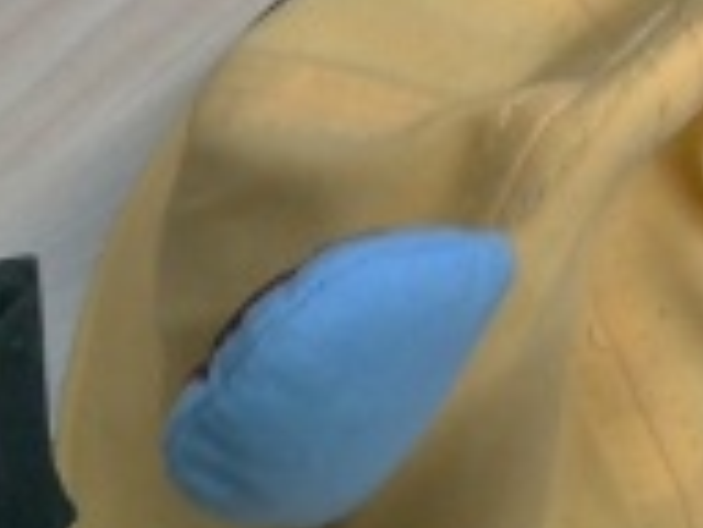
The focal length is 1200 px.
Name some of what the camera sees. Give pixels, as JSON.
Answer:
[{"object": "hat", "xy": [612, 277]}]

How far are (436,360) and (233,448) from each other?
2.3 cm

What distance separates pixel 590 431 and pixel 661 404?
0.012 meters

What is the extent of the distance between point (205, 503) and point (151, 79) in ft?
0.576

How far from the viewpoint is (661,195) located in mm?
167

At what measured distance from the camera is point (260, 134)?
0.535 feet

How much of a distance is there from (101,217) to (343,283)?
16.9 centimetres

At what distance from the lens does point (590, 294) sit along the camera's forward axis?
0.171 meters

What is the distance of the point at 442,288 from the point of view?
120mm

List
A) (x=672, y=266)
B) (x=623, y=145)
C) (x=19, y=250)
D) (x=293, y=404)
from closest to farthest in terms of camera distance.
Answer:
1. (x=293, y=404)
2. (x=623, y=145)
3. (x=672, y=266)
4. (x=19, y=250)

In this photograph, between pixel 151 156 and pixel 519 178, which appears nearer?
pixel 519 178

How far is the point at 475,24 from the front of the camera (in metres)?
0.179

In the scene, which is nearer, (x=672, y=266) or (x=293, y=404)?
(x=293, y=404)

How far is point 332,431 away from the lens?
4.74 inches

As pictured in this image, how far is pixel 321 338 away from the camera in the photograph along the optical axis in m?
0.115

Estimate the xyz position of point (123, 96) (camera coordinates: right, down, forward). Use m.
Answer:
(-0.054, -0.040, 0.284)

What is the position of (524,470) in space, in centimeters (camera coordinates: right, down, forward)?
(2.2, 2.7, 15.3)

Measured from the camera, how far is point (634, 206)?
168 millimetres
